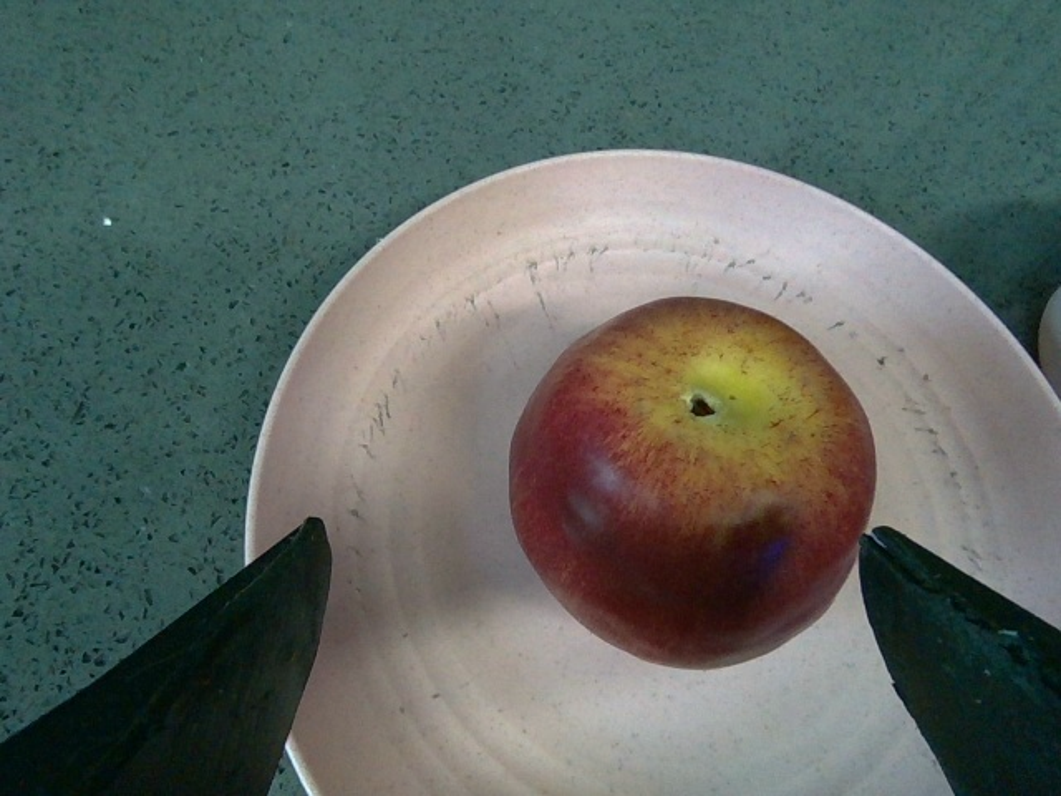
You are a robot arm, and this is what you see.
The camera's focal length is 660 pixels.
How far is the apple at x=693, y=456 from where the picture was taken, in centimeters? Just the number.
11.8

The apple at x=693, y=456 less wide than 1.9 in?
No

